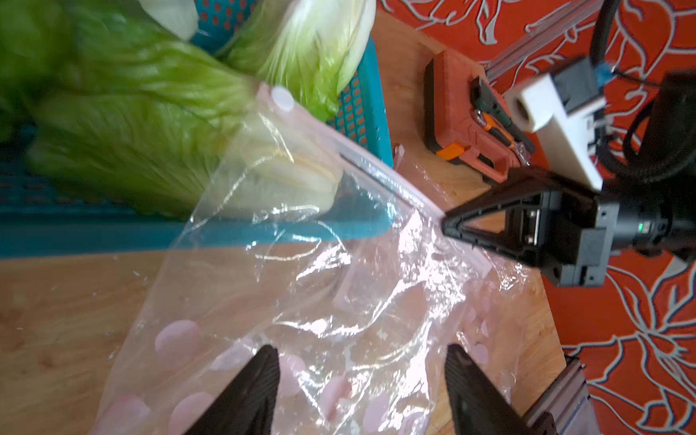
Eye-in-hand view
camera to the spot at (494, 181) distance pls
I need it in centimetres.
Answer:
52.7 cm
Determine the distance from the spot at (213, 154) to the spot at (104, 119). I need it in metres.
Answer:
0.051 m
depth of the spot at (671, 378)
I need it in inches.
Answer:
19.6 in
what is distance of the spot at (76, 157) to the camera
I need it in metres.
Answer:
0.151 m
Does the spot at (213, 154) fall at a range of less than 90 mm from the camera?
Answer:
No
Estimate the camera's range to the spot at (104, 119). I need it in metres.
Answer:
0.142 m
